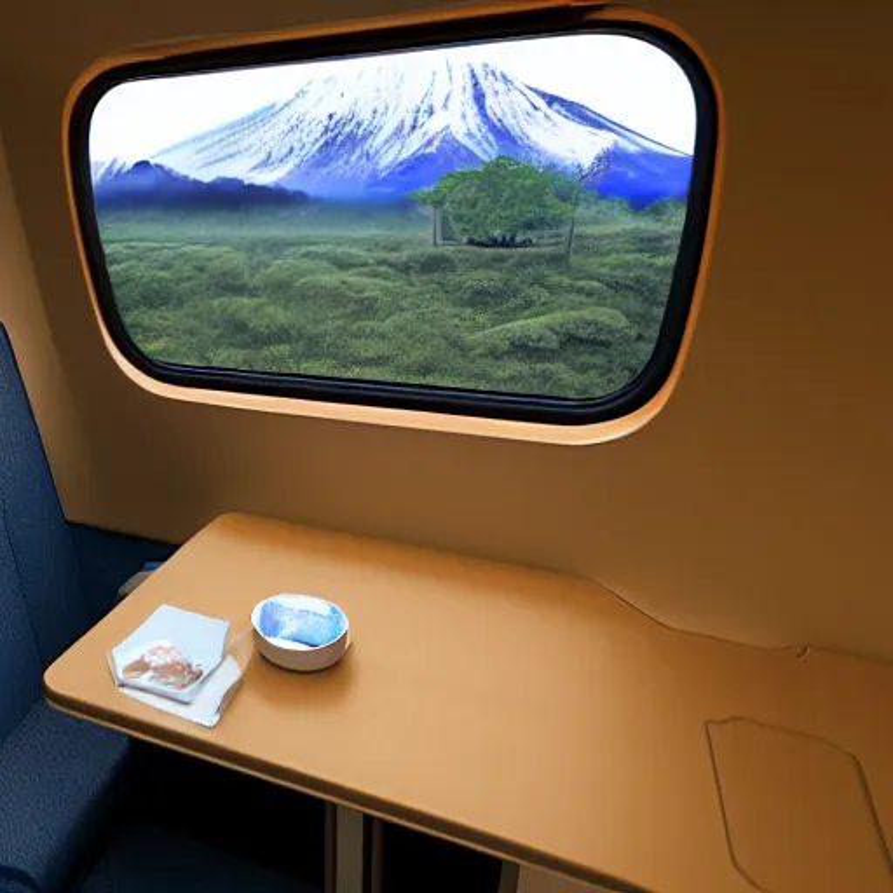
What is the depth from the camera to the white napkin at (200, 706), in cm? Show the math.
Opposite edges: (123, 693), (236, 660)
Physical size parallel to the image plane ≈ 16.2 cm
Size in the image = √((236 - 123)² + (693 - 660)²) = 118 px
Focal length ≈ 670 px
Distance = focal length · physical size / size in the image = 670 · 16.2 / 118 = 92.0 cm
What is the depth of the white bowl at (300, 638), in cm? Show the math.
Opposite edges: (252, 632), (349, 632)
Physical size parallel to the image plane ≈ 14.6 cm
Size in the image = 349 - 252 = 97 px
Distance = focal length · physical size / size in the image = 670 · 14.6 / 97 = 100.8 cm
